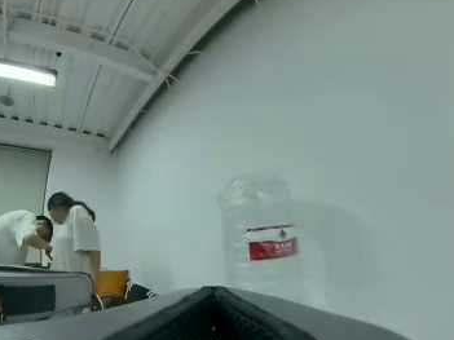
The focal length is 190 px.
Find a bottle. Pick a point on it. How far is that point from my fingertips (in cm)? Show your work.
Where the fingertips would meet: pixel (206, 282), depth ≈ 10.7 cm
Bottle: pixel (263, 238), depth ≈ 57.9 cm
Forward = object depth - fingertip depth = 57.9 - 10.7 = 47.2 cm
Right of the fingertips ≈ 14.2 cm
Down from the fingertips ≈ 9.2 cm
Distance = sqrt(forward^2 + right^2 + down^2) = sqrt(47.2^2 + 14.2^2 + 9.2^2) = 50.1 cm
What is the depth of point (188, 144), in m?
1.47
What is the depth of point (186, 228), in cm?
136.2
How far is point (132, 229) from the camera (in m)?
2.13
